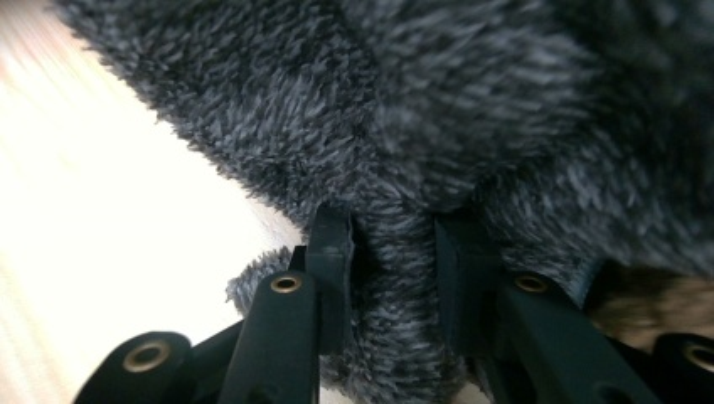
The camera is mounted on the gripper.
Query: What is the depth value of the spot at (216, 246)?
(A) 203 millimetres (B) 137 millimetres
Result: (B) 137 millimetres
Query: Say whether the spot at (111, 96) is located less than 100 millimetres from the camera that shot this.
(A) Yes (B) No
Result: (B) No
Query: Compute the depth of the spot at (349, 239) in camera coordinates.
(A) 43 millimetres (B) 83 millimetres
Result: (B) 83 millimetres
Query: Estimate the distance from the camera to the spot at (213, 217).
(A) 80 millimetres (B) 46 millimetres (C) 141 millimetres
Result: (C) 141 millimetres
